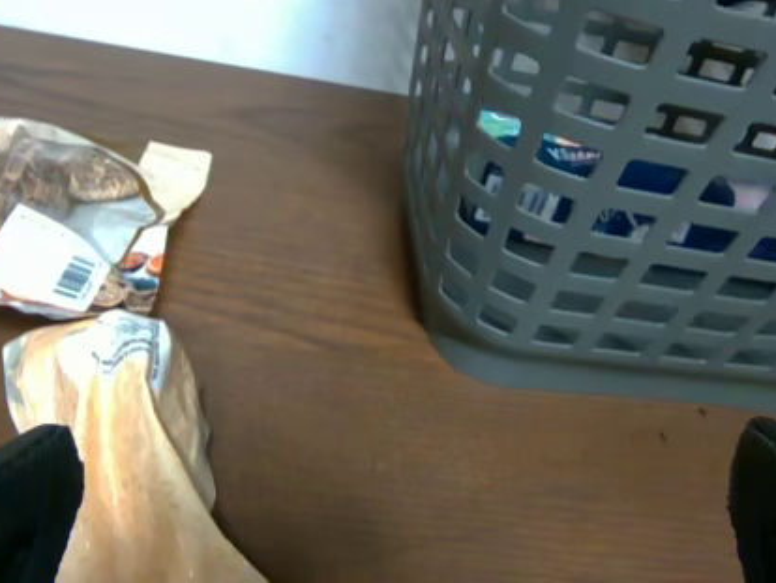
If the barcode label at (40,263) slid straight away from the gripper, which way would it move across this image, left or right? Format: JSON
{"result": "left"}
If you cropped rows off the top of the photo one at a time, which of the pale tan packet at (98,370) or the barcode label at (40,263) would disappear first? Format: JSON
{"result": "the barcode label"}
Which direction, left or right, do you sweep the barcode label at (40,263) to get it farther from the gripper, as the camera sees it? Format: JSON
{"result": "left"}
